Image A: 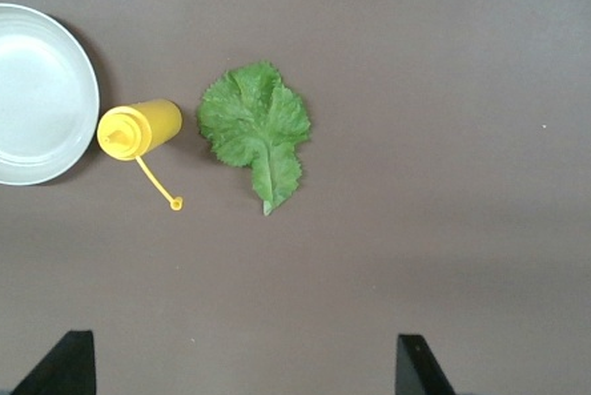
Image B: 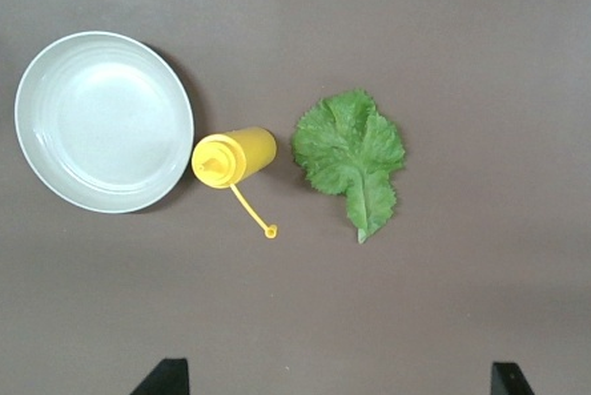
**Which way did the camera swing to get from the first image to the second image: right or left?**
left

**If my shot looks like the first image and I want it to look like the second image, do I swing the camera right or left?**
left

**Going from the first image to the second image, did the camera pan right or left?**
left

